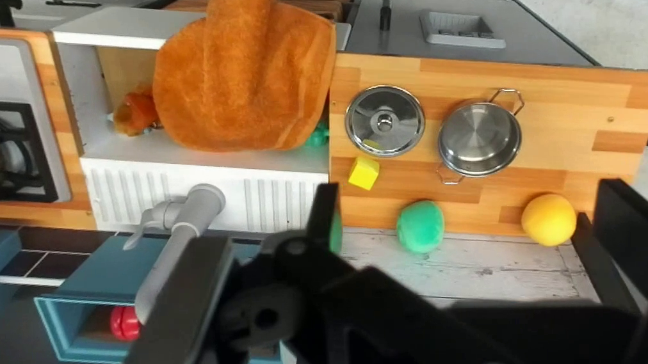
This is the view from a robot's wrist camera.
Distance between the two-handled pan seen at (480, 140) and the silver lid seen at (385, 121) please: 12.0 centimetres.
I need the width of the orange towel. 19.2 centimetres.
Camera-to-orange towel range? 51.9 centimetres.
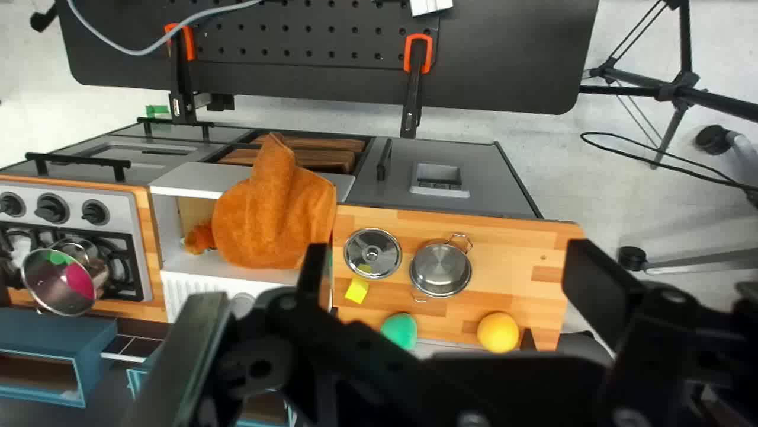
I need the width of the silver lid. 9.8 centimetres.
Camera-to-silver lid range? 73.9 centimetres.
